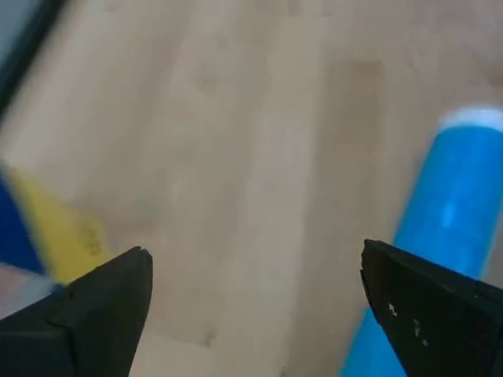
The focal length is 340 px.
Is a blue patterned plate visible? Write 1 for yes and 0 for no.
0
